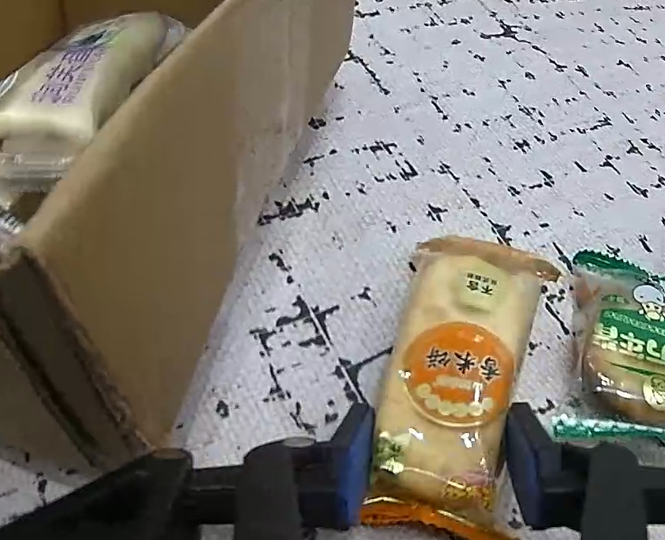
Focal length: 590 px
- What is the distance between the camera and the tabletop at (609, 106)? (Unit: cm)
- 27.7 centimetres.
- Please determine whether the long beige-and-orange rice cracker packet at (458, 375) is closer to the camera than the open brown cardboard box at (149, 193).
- No.
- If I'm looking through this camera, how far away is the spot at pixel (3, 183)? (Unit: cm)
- 15.6 centimetres.
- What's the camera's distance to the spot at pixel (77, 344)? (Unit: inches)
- 3.4 inches.
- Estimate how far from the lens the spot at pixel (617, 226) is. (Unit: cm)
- 22.4 centimetres.
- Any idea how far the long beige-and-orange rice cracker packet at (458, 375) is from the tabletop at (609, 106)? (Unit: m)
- 0.208 metres.
